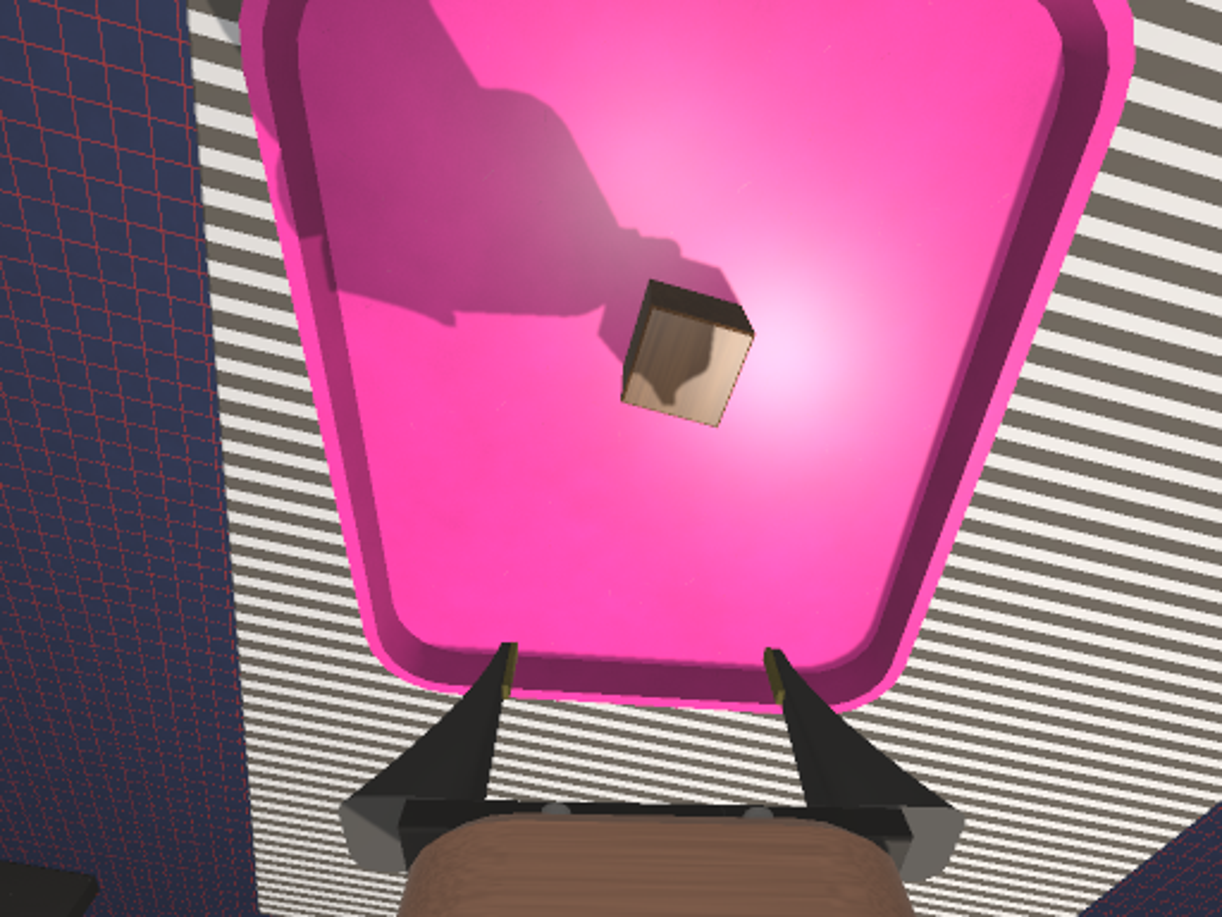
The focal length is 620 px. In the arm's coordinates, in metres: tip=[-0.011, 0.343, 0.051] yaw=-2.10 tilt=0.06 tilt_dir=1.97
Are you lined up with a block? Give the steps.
Block: at (686, 354)
Spot straight below the gripper: (640, 428)
Error right in the picture ≈ 0.014 m
Error up in the picture ≈ 0.048 m
Picture right, in the arm's axes = (cos(yaw), sin(yaw)) = (cos(-2.10), sin(-2.10)) = (-0.505, -0.863)
Picture up, in the arm's axes = (-sin(yaw), cos(yaw)) = (0.863, -0.505)
Move = error right * picture right + error up * picture up = 0.014 * (-0.505, -0.863) + 0.048 * (0.863, -0.505) = (0.034, -0.036) m
Goal = tip + move = (-0.011, 0.343) + (0.034, -0.036) = (0.023, 0.307) m
Distance to move = sqrt(0.034^2 + (-0.036)^2) = 0.050 m
Lined up (within 0.02 m)? 0.050 >= 0.02, so no
